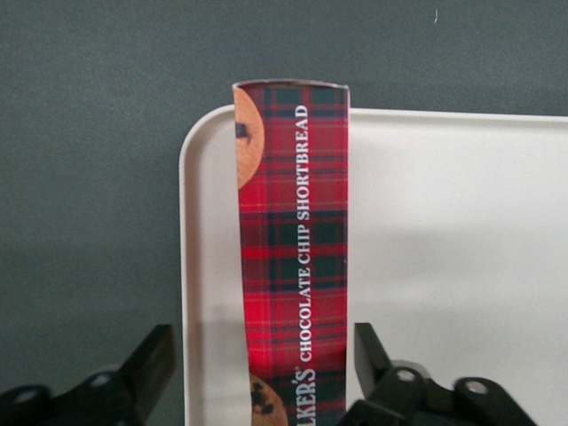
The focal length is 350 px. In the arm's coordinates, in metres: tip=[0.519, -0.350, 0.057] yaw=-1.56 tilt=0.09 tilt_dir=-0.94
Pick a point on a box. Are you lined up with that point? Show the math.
Box: at (293, 258)
Where the gripper would land: (261, 327)
Offset right in the picture ≈ 0.012 m
Offset up in the picture ≈ 0.041 m
Picture right, in the arm's axes = (cos(yaw), sin(yaw)) = (cos(-1.56), sin(-1.56)) = (0.011, -1.000)
Picture up, in the arm's axes = (-sin(yaw), cos(yaw)) = (1.000, 0.011)
Move = offset right * picture right + offset up * picture up = 0.012 * (0.011, -1.000) + 0.041 * (1.000, 0.011) = (0.041, -0.012) m
Target = tip + move = (0.519, -0.350) + (0.041, -0.012) = (0.560, -0.362) m
Length of the move = sqrt(0.041^2 + (-0.012)^2) = 0.043 m
Lined up (within 0.02 m)? 0.043 >= 0.02, so no
